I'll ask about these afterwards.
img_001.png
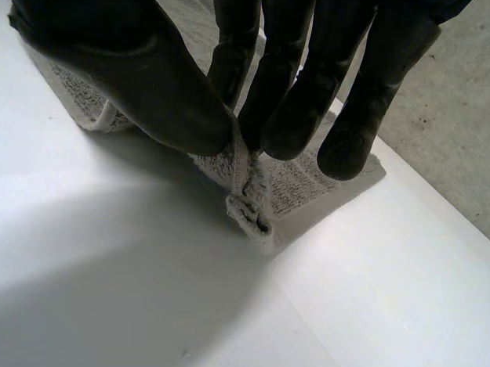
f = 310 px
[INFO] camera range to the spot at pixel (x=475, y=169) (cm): 55.0
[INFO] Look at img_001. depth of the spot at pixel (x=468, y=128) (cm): 54.7
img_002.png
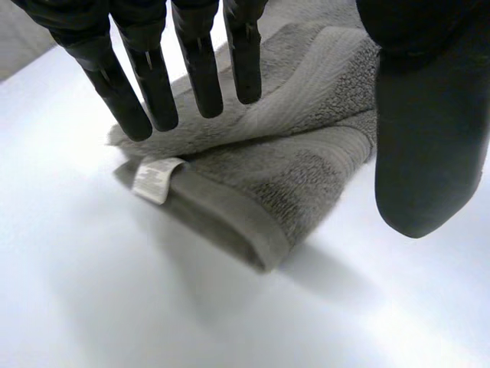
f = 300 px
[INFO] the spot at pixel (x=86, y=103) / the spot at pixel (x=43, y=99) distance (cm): 8.8
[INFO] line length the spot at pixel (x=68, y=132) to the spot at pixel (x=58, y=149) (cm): 2.8
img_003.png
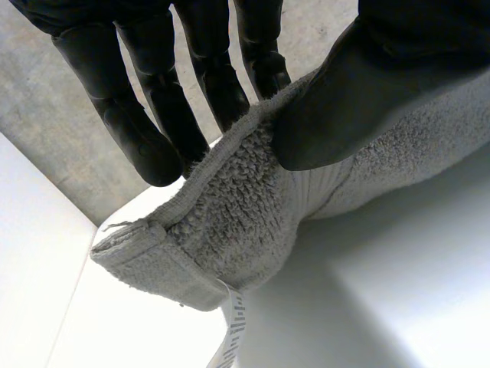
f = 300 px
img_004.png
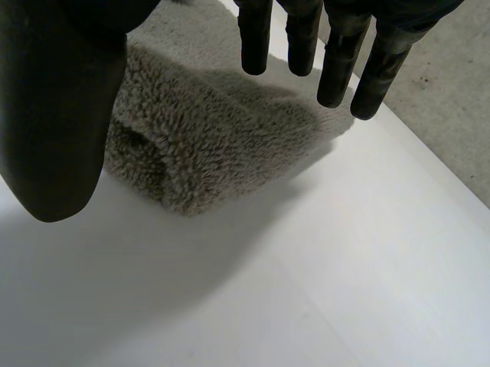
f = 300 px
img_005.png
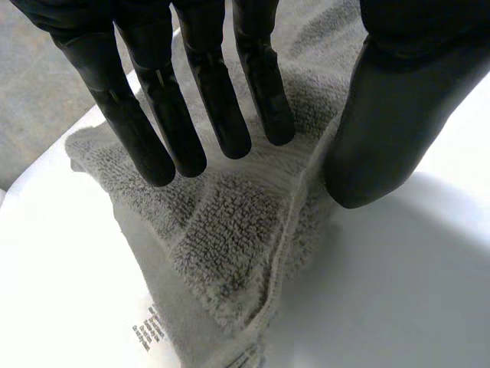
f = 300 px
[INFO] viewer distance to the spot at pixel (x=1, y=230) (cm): 48.1
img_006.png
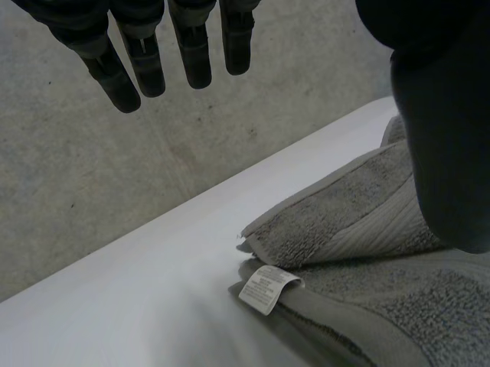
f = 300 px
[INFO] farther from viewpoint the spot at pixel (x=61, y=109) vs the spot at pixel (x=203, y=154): spot at pixel (x=203, y=154)
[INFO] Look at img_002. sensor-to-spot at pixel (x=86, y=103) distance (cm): 42.3
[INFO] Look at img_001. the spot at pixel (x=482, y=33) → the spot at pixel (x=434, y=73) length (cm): 8.6
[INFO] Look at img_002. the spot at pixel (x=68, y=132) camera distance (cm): 39.5
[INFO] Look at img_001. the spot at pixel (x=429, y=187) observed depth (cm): 57.9
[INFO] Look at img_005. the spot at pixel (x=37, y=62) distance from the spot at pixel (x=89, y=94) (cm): 9.8
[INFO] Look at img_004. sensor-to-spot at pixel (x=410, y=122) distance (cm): 58.4
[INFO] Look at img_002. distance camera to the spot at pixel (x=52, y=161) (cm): 37.3
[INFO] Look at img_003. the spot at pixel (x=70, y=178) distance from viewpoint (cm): 72.5
